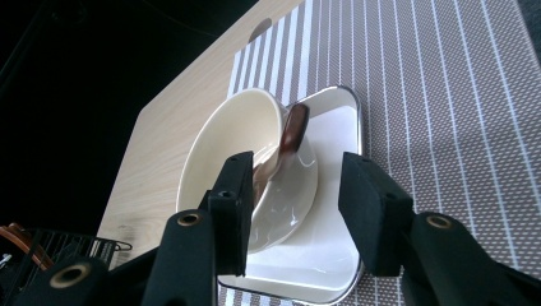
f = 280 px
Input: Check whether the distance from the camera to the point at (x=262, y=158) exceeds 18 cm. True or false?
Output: true
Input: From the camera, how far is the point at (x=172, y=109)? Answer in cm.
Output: 57 cm
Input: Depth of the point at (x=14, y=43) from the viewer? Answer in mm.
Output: 1076 mm
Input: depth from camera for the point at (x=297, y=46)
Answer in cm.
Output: 31 cm
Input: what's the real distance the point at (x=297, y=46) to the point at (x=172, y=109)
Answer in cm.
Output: 36 cm
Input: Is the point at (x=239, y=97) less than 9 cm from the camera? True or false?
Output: false
